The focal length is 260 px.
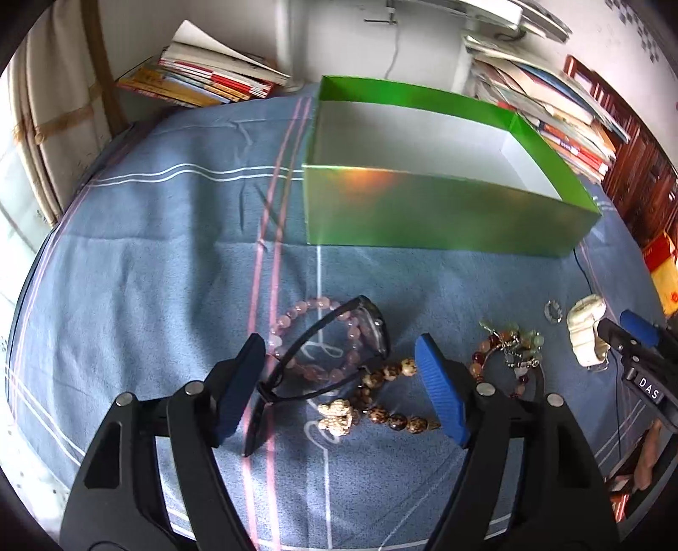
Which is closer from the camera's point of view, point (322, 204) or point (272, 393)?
point (272, 393)

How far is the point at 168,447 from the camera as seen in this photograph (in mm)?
107

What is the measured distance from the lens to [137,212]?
0.704 feet

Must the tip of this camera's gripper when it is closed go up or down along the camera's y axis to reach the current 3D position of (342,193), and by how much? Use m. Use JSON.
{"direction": "up", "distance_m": 0.080}

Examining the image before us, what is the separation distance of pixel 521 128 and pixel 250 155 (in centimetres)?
35.4

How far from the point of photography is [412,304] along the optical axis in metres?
0.173

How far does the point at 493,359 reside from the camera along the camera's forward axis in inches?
5.99

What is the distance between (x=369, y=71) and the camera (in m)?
0.434

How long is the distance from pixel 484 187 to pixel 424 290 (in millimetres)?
83

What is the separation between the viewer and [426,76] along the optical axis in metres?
0.431

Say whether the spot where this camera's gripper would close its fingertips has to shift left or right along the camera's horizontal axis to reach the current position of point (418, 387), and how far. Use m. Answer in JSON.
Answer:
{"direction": "right", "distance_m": 0.049}

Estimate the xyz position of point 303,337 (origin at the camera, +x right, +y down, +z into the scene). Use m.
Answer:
(-0.021, 0.041, 0.153)

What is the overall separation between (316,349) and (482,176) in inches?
10.53

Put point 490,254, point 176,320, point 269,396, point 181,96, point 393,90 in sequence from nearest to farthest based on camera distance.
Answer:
point 269,396
point 176,320
point 490,254
point 393,90
point 181,96

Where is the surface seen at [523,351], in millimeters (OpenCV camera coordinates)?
(129, 57, 142)

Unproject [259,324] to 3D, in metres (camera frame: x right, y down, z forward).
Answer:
(-0.052, 0.036, 0.161)

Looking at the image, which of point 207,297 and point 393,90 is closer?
point 207,297

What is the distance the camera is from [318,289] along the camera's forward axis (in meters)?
0.178

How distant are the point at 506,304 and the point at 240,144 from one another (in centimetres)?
32.8

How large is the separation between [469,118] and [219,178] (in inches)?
12.57

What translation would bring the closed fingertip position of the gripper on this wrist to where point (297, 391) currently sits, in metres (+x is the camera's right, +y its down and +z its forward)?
(-0.024, 0.037, 0.009)

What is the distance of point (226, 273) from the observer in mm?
180

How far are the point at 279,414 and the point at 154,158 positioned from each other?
350 mm

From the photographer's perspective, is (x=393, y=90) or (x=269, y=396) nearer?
(x=269, y=396)

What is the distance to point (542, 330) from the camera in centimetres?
16.3

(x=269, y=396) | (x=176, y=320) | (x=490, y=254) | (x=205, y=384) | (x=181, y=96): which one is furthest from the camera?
(x=181, y=96)

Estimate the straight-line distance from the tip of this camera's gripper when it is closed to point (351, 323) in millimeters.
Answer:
35
